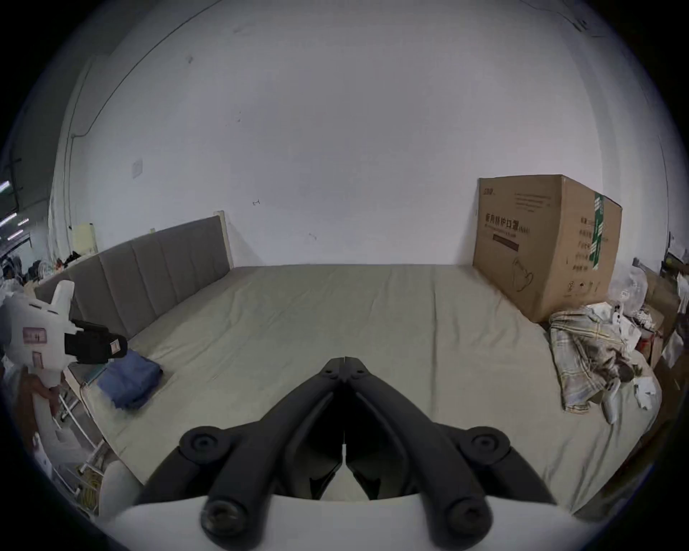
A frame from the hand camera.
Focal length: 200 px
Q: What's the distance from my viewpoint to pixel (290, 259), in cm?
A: 119.1 centimetres
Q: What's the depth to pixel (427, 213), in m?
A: 0.980 metres
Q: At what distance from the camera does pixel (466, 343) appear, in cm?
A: 47.0 centimetres
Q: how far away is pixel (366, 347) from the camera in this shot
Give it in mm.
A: 506 millimetres
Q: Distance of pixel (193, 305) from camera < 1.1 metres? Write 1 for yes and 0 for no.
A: 1
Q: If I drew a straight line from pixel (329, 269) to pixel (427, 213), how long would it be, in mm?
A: 600 millimetres
